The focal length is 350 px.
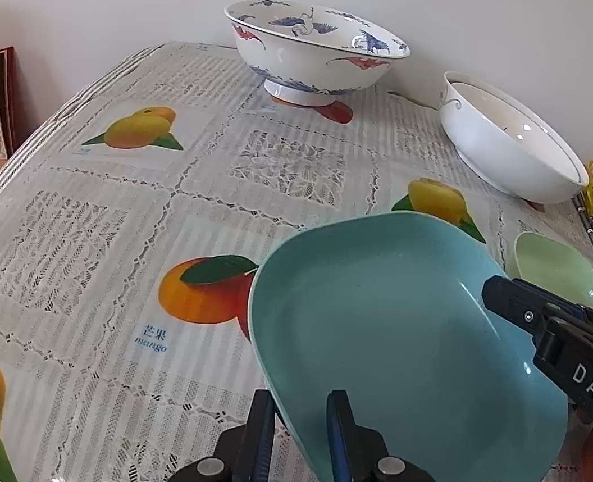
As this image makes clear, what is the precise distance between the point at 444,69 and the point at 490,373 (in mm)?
403

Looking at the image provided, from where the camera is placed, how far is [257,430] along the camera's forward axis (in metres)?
0.083

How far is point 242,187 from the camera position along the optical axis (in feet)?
0.751

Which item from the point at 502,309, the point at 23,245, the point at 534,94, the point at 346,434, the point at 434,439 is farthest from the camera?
the point at 534,94

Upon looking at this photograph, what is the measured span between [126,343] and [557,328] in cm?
18.5

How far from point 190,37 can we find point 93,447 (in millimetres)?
475

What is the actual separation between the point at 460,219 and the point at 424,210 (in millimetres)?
36

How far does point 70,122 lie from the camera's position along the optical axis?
0.256 meters

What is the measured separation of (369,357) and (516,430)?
0.275ft

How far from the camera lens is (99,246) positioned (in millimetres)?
180

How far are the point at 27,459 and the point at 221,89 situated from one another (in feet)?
1.101

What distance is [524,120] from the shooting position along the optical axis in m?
0.368

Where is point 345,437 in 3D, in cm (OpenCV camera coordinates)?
(1.3, 5.2, 8.2)

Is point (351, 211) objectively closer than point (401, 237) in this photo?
No

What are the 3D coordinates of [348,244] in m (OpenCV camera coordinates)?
(0.025, 0.001, 0.165)

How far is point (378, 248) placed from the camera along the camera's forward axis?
0.562ft

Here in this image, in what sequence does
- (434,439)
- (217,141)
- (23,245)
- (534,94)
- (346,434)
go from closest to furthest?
1. (346,434)
2. (434,439)
3. (23,245)
4. (217,141)
5. (534,94)

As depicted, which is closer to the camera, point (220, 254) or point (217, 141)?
point (220, 254)

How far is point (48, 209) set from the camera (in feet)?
0.623

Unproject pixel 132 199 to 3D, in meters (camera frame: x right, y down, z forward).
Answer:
(-0.105, -0.031, 0.206)

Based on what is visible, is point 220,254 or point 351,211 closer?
point 220,254

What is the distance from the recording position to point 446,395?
5.26 inches

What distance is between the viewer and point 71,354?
137mm
